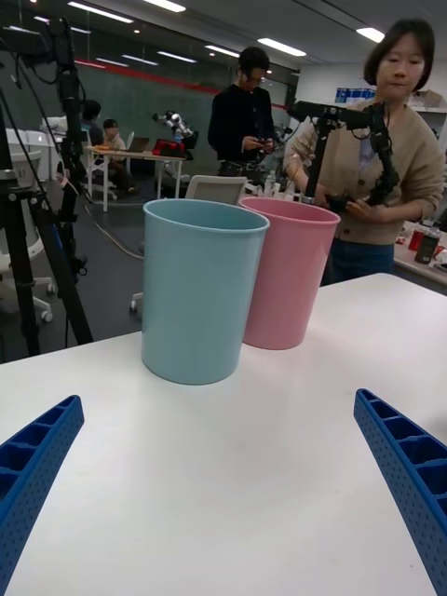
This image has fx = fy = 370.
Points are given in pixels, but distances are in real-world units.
The spot at (378, 266) and the spot at (291, 87) sit about 535 centimeters from each other.
The spot at (97, 384) appears at a camera distance of 45 centimeters.
The nearer to the camera, of the spot at (102, 274) and the spot at (127, 98), is the spot at (102, 274).
Measured point to point, the spot at (102, 274) and the spot at (364, 37) are 456 centimeters apart.
The spot at (378, 266) is at a depth of 141 centimeters.
Checking the spot at (291, 87) against the spot at (364, 37), the farther from the camera turns out to be the spot at (291, 87).
The depth of the spot at (339, 84) is 528 centimeters.
